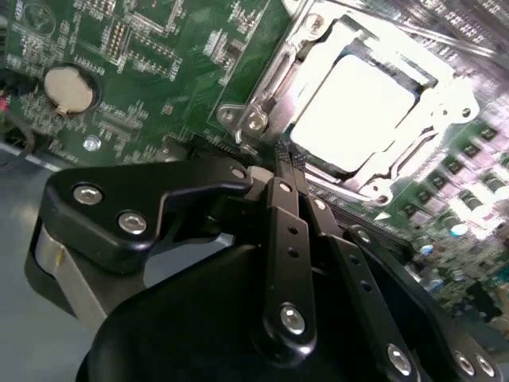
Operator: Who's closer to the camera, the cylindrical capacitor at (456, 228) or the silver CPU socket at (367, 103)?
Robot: It's the silver CPU socket.
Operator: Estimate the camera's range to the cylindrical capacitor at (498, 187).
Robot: About 15.7 centimetres from the camera.
